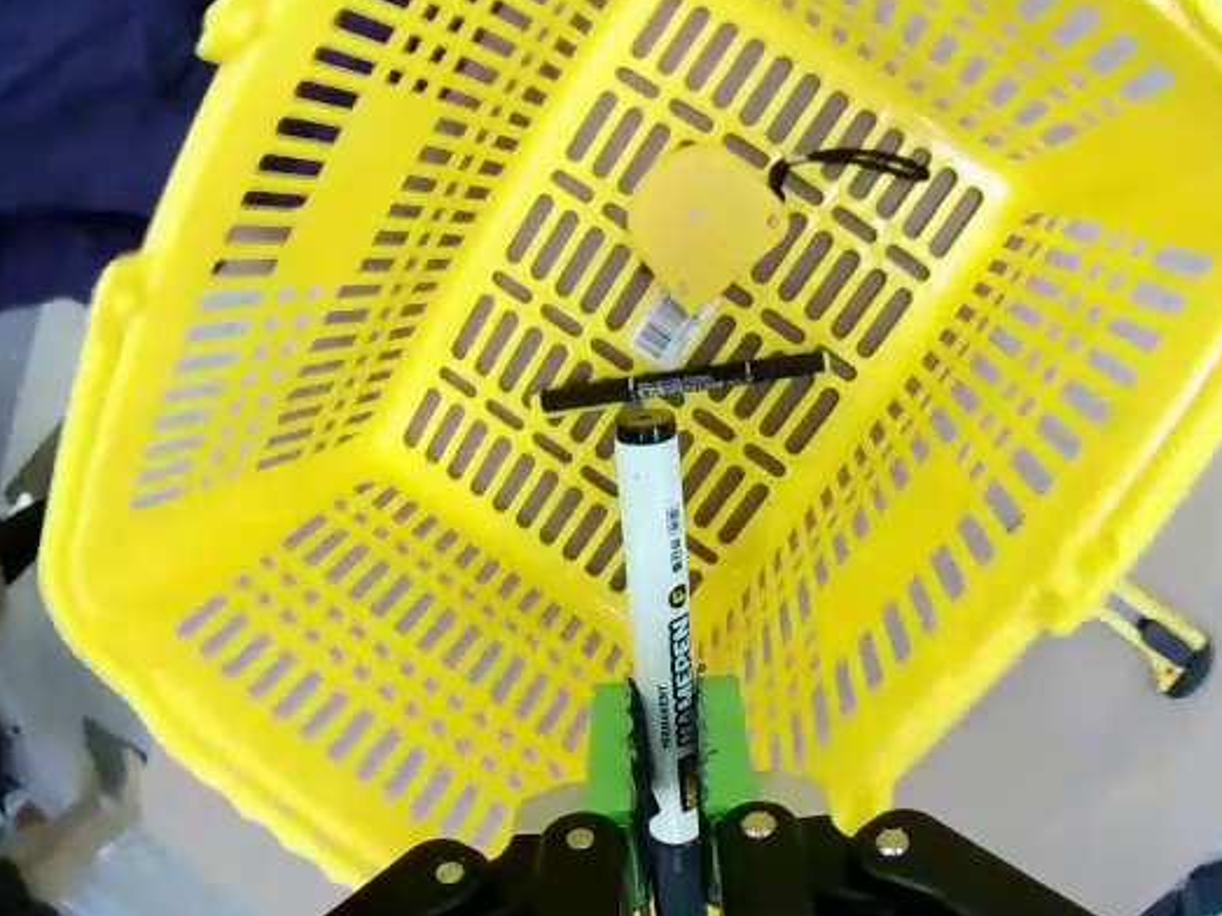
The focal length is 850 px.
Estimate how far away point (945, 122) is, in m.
0.305
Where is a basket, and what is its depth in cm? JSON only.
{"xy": [1082, 379], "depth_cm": 20.7}
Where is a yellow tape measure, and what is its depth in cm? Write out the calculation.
Position in the image: (706, 216)
Opposite edges: (651, 270), (753, 168)
Size in the image = √((753 - 651)² + (270 - 168)²) = 144 px
Real size ≈ 5.9 cm
Depth = focal length · real size / size in the image = 850 · 5.9 / 144 = 34.8 cm
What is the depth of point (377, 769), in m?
0.287
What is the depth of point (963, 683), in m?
0.196
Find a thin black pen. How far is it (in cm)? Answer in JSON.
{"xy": [688, 379], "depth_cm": 36.3}
